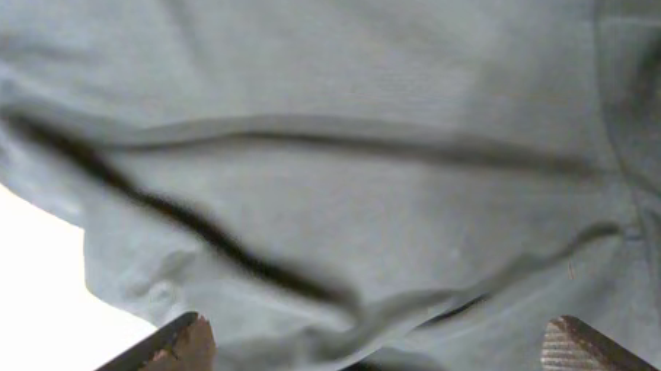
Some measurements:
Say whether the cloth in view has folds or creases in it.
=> Yes, the cloth has several clear folds and creases.
How far away does point (227, 12) sit from the point where this was shot? (Unit: inches)
=> 9.4 inches
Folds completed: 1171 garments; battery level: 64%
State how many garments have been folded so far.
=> So far, 1171 garments have been folded.
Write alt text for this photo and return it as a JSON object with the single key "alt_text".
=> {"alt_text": "Close-up of creased grey fabric on a white surface, with the tips of a gripper at the bottom edge."}
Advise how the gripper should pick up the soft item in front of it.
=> Pinch a raised fold of the fabric gently between the fingers and lift slowly so that it doesn't slip or snag.
Please give distance of point (306, 249) from point (366, 138). (Unit: inches)
=> 3.3 inches
Check which of point (369, 246) and point (596, 325) is farther from the camera.
=> Point (369, 246)
